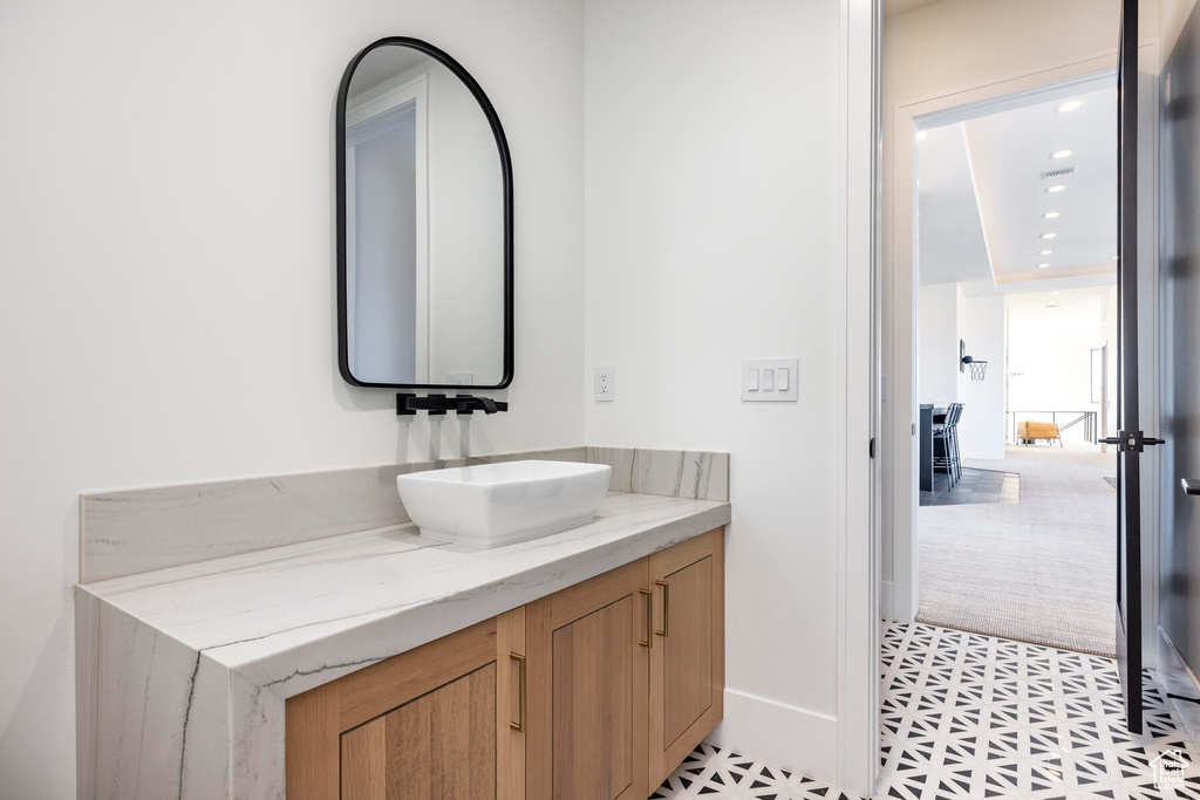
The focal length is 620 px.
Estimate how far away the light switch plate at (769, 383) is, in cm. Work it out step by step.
Opposite edges: (741, 380), (797, 380)
Actual size ~ 15.1 cm
Apparent size = 797 - 741 = 56 px
Distance = focal length * actual size / apparent size = 620 * 15.1 / 56 = 167.2 cm
